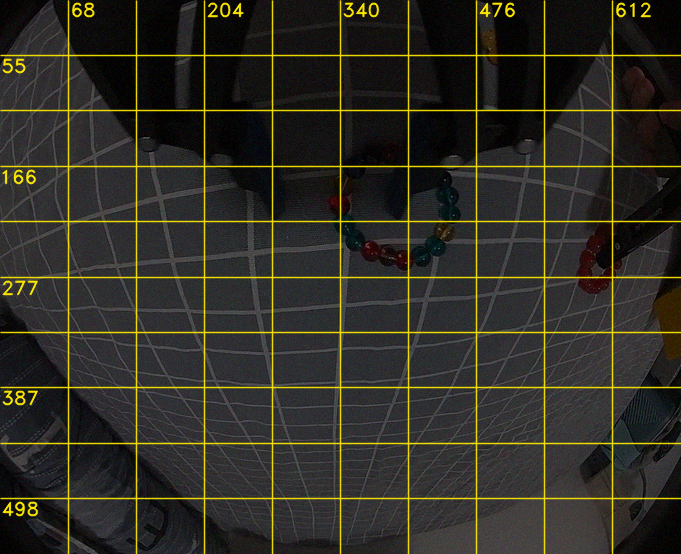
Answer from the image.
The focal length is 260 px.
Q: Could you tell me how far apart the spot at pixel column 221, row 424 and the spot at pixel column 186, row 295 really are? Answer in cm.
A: 17.2 centimeters
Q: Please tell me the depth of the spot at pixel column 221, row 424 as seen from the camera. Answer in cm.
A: 23.0 centimeters
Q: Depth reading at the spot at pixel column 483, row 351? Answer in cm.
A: 17.6 centimeters
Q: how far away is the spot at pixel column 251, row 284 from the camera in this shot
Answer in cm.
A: 14.1 centimeters
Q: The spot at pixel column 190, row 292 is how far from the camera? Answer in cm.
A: 14.3 centimeters
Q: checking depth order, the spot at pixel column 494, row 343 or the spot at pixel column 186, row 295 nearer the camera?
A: the spot at pixel column 186, row 295
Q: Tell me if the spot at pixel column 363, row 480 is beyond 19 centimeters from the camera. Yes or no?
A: yes
